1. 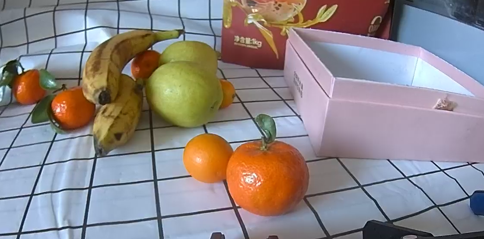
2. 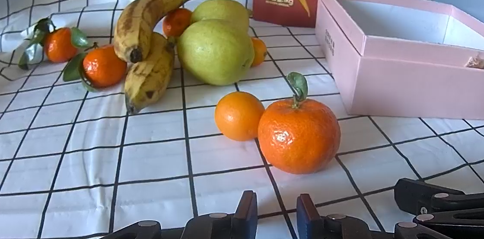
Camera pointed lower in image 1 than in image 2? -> no
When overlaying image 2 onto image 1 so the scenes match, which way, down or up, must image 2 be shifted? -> down
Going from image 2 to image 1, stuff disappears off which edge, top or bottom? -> bottom
